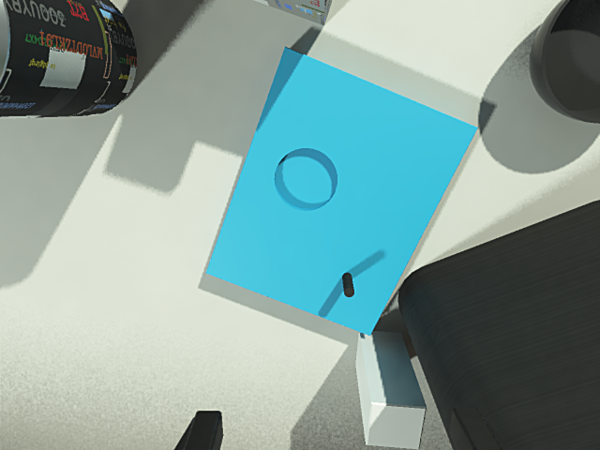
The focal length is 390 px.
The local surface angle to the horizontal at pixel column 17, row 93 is 90 degrees.
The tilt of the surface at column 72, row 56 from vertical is 0 degrees.
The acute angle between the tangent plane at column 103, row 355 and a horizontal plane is 0 degrees.
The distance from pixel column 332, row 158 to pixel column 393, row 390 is 13.9 cm.
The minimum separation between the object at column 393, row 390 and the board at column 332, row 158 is 0.5 cm.
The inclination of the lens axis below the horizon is 73 degrees.
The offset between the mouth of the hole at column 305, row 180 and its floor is 0.5 cm.
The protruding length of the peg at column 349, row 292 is 2.3 cm.
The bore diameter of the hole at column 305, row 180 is 3.9 cm.
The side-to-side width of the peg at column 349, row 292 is 0.6 cm.
